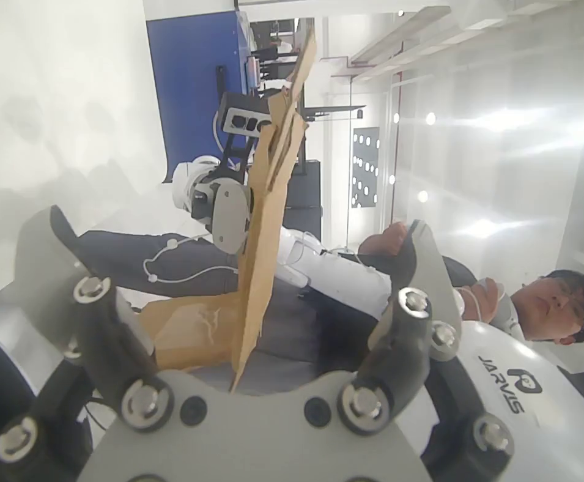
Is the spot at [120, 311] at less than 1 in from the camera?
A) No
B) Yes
A
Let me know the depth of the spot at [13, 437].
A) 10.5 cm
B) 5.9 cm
B
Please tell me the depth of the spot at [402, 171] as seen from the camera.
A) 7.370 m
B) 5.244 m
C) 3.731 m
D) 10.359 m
A
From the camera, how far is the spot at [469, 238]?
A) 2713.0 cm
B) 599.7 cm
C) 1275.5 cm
B
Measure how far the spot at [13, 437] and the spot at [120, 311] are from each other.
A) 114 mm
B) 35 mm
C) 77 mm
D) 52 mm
B
